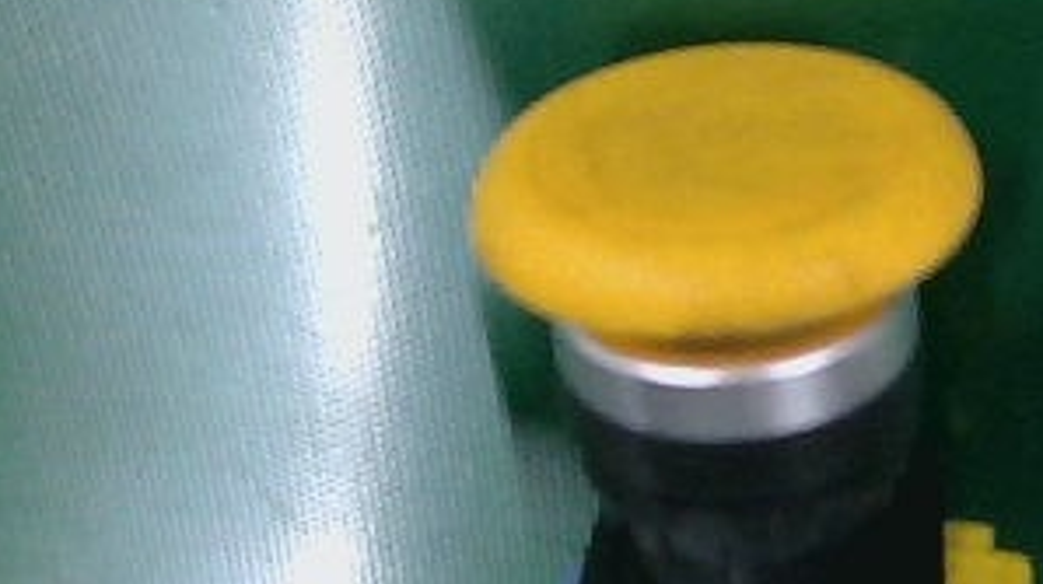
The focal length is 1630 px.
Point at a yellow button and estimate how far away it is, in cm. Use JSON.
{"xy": [733, 190], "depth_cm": 12.5}
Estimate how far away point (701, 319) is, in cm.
12.0
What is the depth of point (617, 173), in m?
0.127
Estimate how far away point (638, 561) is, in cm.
13.3
